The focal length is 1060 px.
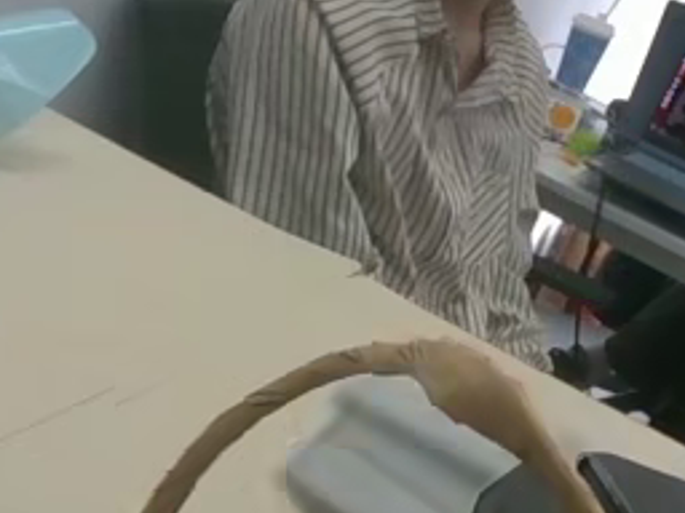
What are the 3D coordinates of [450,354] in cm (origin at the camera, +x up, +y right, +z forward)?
(-0.8, 0.9, 8.5)

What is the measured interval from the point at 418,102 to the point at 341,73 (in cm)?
9.9

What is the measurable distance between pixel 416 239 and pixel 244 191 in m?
0.182

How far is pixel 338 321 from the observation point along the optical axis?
27.16 inches

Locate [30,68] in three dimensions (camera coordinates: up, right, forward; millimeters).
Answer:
(125, -209, 765)

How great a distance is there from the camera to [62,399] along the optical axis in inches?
19.08

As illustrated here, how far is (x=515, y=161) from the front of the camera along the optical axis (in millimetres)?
1082

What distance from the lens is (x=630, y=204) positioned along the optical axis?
1228 millimetres

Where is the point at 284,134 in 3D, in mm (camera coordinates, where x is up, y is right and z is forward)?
(97, -45, 899)

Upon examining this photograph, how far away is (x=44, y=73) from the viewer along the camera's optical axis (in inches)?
30.62

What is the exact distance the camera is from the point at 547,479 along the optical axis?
7.7 cm

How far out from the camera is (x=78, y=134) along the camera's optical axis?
824 mm

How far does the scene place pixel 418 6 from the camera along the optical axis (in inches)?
37.87

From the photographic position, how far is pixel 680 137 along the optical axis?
4.338 ft
